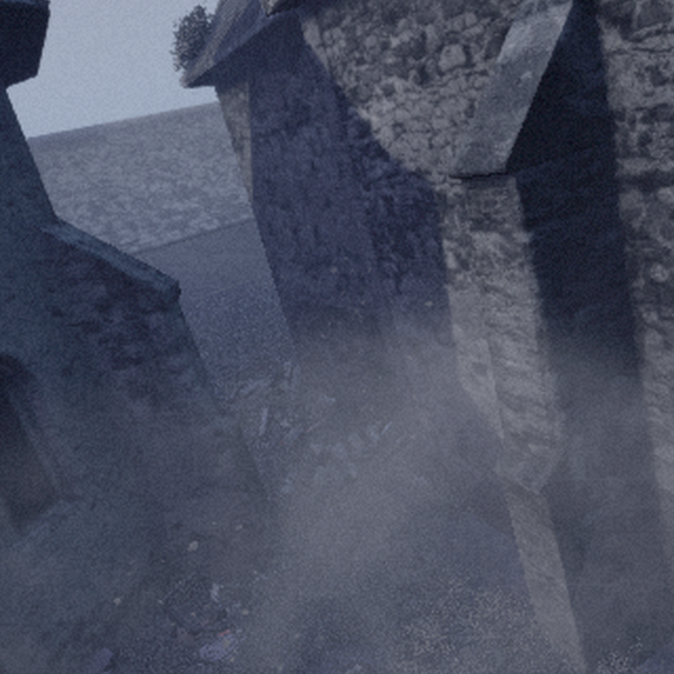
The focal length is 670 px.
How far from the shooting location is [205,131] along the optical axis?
1501 inches

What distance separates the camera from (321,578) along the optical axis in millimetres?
8290

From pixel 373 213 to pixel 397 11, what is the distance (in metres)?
2.54

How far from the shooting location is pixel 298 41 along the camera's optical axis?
10.3 meters

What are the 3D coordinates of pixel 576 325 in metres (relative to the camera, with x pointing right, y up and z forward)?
(1.87, 0.09, 5.04)

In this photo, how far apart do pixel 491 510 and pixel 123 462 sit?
15.3 feet

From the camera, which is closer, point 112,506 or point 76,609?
point 76,609

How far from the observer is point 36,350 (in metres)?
7.71

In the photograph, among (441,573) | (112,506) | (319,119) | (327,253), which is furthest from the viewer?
(327,253)

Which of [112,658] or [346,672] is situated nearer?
[346,672]

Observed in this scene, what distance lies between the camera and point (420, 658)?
6.67 meters

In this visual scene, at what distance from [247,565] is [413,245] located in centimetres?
471

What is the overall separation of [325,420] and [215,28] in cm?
789

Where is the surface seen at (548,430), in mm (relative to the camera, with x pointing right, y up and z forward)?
(1668, -736, 5086)

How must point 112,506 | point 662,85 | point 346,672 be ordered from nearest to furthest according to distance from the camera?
point 662,85, point 346,672, point 112,506

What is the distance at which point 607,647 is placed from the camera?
5746mm

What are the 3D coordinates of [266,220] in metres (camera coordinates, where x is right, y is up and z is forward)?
(-1.38, 2.41, 14.34)

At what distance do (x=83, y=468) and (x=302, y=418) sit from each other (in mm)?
6696

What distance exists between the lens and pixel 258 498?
9.01 metres

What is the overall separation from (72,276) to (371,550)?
189 inches

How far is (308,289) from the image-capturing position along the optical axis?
13597 mm

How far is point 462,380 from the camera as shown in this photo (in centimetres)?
812
